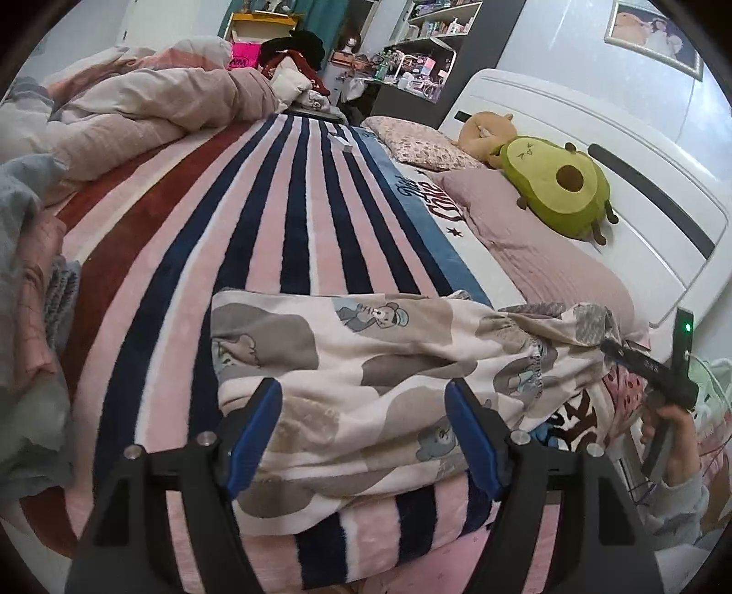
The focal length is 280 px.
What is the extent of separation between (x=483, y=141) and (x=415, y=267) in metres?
0.871

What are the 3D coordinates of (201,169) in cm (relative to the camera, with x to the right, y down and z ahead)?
(-29.4, -25.0, 40.0)

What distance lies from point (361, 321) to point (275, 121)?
977 mm

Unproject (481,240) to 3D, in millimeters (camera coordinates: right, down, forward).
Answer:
(243, -138, 529)

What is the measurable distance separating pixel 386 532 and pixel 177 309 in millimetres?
240

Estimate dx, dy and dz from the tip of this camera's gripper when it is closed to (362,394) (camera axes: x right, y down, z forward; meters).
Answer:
(-0.001, 0.019, 0.037)

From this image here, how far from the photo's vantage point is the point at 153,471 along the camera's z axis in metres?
0.053

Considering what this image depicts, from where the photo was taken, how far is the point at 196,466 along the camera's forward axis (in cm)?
5.6

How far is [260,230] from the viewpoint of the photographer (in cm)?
32.5

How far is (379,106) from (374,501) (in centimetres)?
155.5

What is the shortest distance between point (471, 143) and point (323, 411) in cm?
115.7

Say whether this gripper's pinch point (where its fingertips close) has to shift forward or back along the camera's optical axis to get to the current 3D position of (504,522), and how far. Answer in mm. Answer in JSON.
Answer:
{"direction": "back", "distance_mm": 88}

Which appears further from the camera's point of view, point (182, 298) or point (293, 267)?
point (293, 267)

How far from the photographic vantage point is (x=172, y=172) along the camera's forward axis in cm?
36.3

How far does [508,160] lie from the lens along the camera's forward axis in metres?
0.654

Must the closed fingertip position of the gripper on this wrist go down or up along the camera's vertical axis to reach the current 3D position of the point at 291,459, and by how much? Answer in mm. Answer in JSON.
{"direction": "down", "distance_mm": 48}

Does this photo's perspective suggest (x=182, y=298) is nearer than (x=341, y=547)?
No

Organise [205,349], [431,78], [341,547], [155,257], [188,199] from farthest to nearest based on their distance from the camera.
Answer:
[431,78]
[188,199]
[155,257]
[205,349]
[341,547]

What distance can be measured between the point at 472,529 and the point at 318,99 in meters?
2.073

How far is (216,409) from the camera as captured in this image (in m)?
0.164

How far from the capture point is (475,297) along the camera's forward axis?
1.235 ft

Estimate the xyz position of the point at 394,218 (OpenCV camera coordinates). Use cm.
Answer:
(5.5, -15.8, 47.9)

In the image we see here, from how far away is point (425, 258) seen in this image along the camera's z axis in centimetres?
40.9

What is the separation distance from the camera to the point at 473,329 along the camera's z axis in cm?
23.2

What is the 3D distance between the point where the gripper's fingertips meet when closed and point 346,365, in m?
0.057

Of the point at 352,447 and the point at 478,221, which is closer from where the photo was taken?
the point at 352,447

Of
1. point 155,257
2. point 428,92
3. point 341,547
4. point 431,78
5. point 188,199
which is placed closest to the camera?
point 341,547
